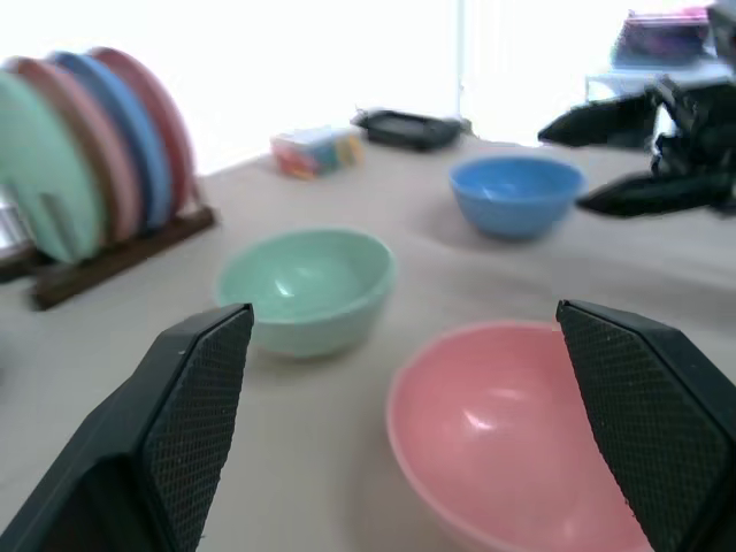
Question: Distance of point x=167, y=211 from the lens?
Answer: 51.3 cm

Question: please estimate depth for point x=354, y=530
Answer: 21.9 cm

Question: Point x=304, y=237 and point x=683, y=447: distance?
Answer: 37.6 cm

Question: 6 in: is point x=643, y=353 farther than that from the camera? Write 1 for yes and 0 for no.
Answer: 0

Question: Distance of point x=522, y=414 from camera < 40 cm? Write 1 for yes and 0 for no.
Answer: 1

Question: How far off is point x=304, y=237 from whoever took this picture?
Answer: 41.9 cm

